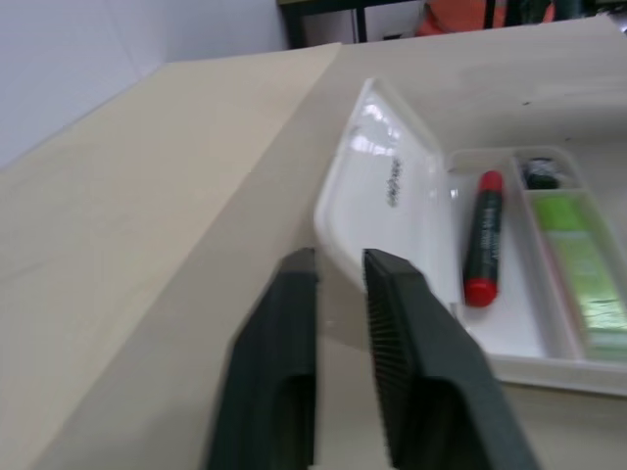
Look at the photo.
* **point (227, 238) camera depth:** 29 cm.
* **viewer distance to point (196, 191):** 35 cm.
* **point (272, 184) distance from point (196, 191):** 7 cm.
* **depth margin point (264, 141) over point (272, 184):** 7 cm.
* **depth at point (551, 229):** 21 cm.
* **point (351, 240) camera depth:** 16 cm.
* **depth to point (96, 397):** 20 cm.
